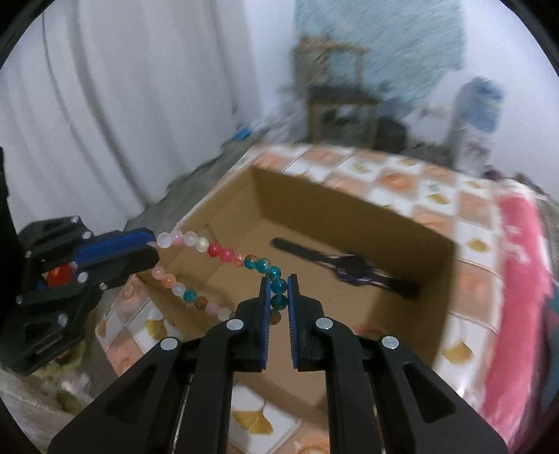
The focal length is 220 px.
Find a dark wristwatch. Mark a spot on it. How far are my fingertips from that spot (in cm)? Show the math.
Where the fingertips would meet: pixel (278, 290), depth ~ 12.9 cm
Dark wristwatch: pixel (353, 267), depth ~ 28.1 cm
Ahead = object depth - fingertip depth = 28.1 - 12.9 = 15.2 cm
Right of the fingertips ~ 10.4 cm
Down from the fingertips ~ 1.4 cm
Distance = sqrt(ahead**2 + right**2 + down**2) = sqrt(15.2**2 + 10.4**2 + 1.4**2) = 18.5 cm
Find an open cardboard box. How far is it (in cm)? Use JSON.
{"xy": [348, 223], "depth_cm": 25.9}
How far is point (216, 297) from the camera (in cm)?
29.9
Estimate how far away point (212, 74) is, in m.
1.131
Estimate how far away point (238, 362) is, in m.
0.069
